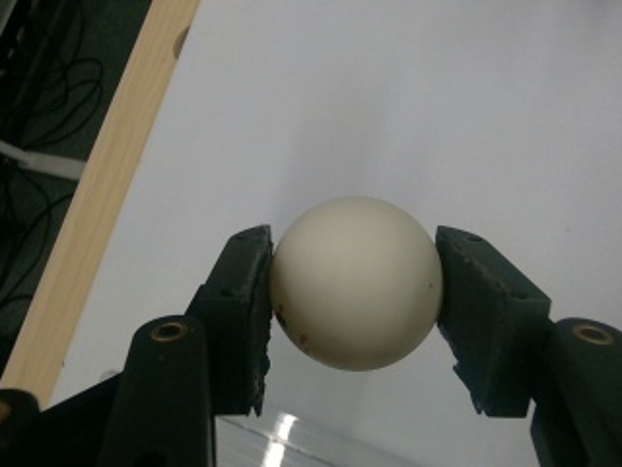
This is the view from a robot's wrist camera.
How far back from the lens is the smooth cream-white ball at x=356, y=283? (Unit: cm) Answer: 7.7 cm
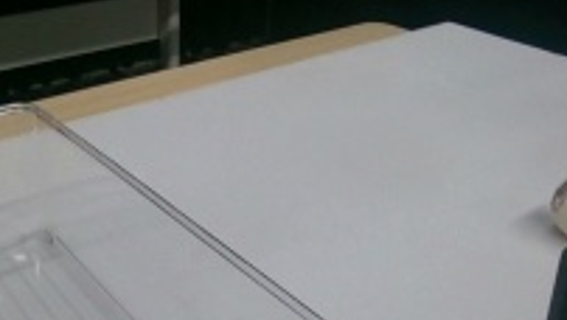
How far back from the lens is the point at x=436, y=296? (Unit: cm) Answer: 32.8 cm
